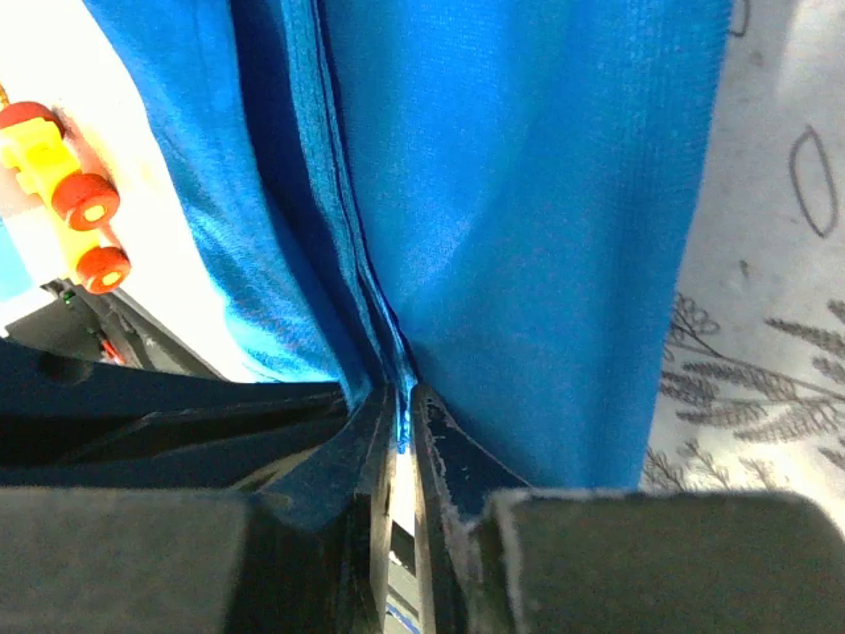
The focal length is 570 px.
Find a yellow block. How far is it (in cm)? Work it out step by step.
Location: (32, 151)
Opposite edges: (14, 126), (59, 181)
Size in the image = √((59 − 14)² + (181 − 126)²) = 71 px
Actual size ≈ 3.0 cm
Depth = focal length × actual size ÷ size in the image = 570 × 3.0 ÷ 71 = 24.1 cm
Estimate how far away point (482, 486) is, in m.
0.080
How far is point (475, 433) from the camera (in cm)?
13.2
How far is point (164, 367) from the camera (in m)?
0.416
